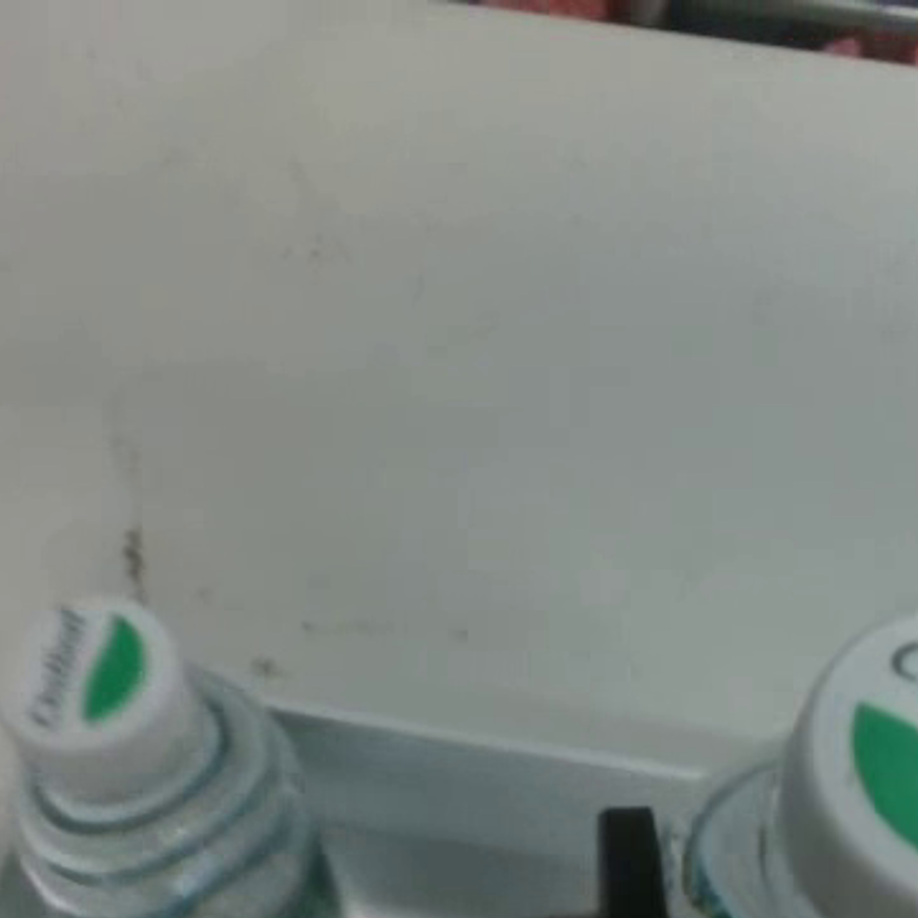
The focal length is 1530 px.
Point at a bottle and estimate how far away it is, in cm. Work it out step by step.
Location: (164, 815)
Edges: (53, 913), (269, 715)
Size in the image = sqrt((269 - 53)^2 + (913 - 715)^2) = 293 px
True size: about 5.8 cm
Distance from the camera = focal length * true size / size in the image = 1530 * 5.8 / 293 = 30.3 cm
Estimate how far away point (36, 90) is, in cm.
59.7
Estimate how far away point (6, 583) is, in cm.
49.5
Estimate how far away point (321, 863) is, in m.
0.37
